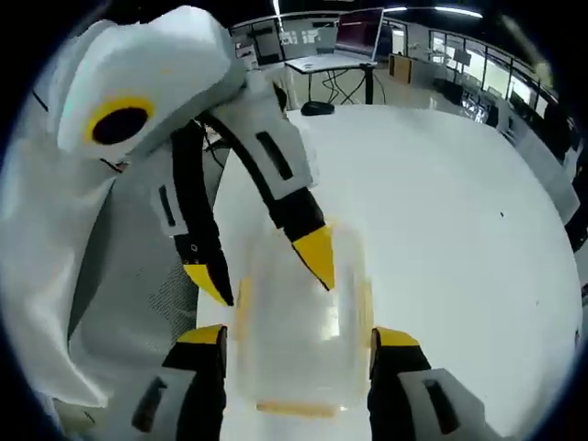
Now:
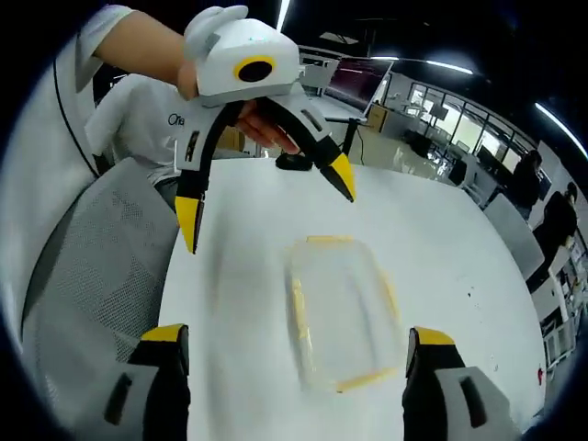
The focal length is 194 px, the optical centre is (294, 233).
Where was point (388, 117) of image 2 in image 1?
[413, 66]
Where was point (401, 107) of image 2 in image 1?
[425, 56]
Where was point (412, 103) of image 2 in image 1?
[435, 50]
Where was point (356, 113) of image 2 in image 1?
[365, 59]
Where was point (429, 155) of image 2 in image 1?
[463, 103]
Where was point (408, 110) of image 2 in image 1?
[433, 58]
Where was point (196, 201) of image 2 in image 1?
moved
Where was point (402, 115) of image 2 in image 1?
[428, 63]
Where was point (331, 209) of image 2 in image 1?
[355, 139]
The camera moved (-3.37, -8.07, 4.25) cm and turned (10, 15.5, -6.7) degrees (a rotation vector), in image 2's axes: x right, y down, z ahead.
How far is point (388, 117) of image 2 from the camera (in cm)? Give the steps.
In image 1: (413, 66)
Lens distortion: too large to triangulate
Depth: about 356.7 cm
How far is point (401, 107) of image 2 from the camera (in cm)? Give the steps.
In image 1: (425, 56)
Lens distortion: too large to triangulate
Depth: about 378.1 cm
